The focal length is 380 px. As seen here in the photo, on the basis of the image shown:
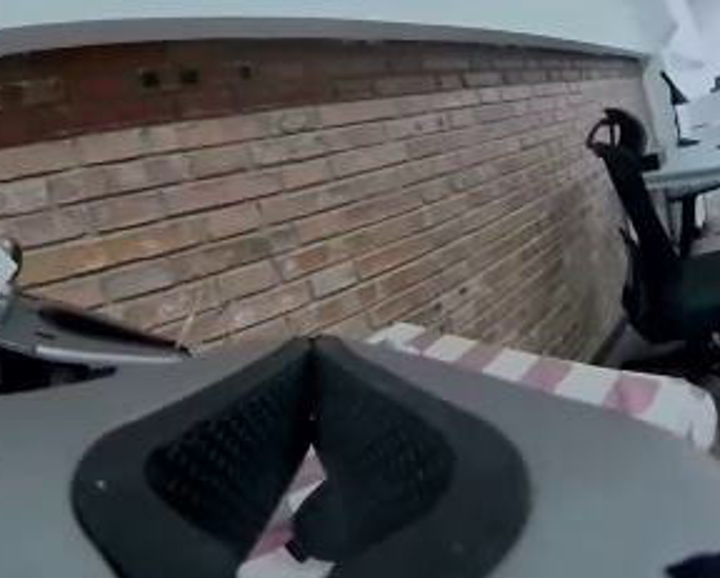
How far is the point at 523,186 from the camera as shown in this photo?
3.972 ft

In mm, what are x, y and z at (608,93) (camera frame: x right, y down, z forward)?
(1433, -973, 1732)

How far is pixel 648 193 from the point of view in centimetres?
97.0

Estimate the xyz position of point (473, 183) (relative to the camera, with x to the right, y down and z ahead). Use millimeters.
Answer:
(335, -289, 1054)

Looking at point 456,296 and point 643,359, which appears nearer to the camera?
point 456,296

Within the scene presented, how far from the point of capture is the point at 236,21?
0.501 m

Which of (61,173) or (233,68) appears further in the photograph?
(233,68)

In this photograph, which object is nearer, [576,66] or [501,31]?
[501,31]

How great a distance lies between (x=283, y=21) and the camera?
54.8cm

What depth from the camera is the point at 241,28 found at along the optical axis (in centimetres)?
54.0

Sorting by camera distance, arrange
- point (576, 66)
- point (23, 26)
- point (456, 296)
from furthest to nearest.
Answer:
point (576, 66)
point (456, 296)
point (23, 26)

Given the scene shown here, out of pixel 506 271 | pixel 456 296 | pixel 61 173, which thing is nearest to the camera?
pixel 61 173

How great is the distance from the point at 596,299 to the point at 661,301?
0.492m

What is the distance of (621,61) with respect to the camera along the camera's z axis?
1.909 metres

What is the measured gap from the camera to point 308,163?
751mm

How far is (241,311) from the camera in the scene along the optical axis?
2.345ft

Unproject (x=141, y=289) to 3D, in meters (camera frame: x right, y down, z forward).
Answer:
(-0.371, 0.019, 0.606)

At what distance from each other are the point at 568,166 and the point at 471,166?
657mm

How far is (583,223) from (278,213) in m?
1.350

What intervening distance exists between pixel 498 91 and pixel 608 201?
96.6 centimetres

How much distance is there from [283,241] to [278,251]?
0.023 metres

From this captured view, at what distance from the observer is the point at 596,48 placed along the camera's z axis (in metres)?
1.416

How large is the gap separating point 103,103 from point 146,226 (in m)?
0.230
